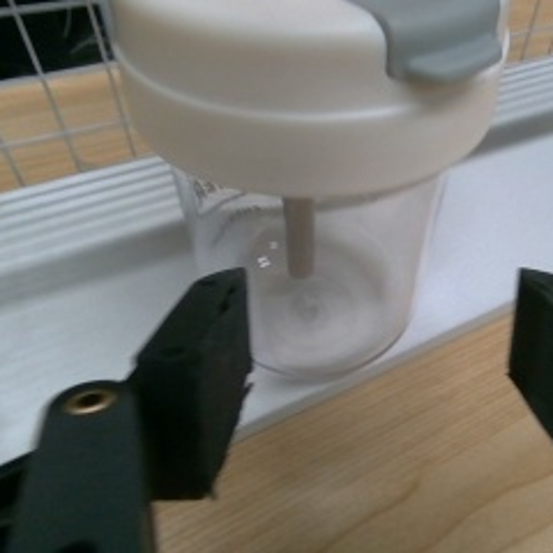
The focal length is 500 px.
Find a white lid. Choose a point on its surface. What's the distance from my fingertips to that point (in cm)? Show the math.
Where the fingertips would meet: at (374, 309), depth ≈ 11.4 cm
White lid: at (268, 104), depth ≈ 8.1 cm
Ahead = object depth - fingertip depth = 8.1 - 11.4 = -3.3 cm
Right of the fingertips ≈ -2.0 cm
Down from the fingertips ≈ -3.5 cm
Distance = √(ahead² + right² + down²) = √((-3.3)² + (-2.0)² + (-3.5)²) = 5.2 cm
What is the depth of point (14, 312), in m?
0.180
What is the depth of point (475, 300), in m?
0.190
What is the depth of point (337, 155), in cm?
8.7
